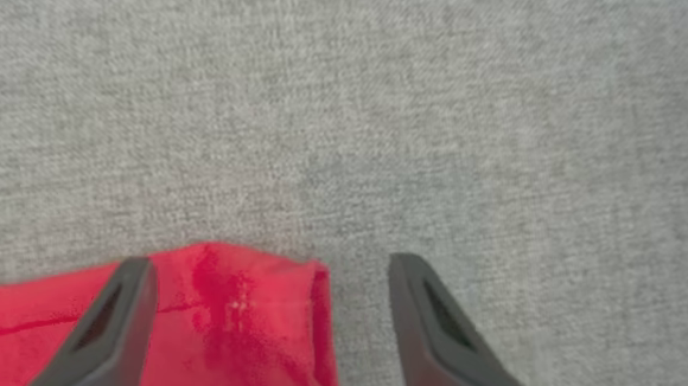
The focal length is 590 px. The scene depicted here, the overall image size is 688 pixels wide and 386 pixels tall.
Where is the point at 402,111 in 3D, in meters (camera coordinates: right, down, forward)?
(0.011, -0.016, 0.121)

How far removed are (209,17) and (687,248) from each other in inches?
4.20

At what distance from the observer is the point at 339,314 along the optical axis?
0.373 feet

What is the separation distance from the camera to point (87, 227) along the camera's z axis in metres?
0.107

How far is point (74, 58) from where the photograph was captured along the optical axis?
0.365 ft

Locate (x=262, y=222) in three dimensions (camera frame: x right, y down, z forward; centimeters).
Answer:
(-1.6, 0.6, 11.3)

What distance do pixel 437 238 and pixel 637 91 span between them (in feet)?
0.169

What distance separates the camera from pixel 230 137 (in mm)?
114

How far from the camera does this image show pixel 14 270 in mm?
104

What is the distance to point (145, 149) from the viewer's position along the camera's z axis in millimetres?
111

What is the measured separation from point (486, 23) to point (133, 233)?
83 millimetres

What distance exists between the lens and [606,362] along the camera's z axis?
0.402ft

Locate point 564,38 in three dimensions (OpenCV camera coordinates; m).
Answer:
(0.044, -0.031, 0.128)

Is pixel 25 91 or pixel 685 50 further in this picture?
pixel 685 50

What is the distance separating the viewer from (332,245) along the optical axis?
0.378 ft

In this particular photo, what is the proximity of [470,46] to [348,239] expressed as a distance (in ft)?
0.153

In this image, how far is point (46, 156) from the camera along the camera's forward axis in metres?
0.108

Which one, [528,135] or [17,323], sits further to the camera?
[528,135]

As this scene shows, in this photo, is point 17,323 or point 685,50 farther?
point 685,50

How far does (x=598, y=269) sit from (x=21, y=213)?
114 mm
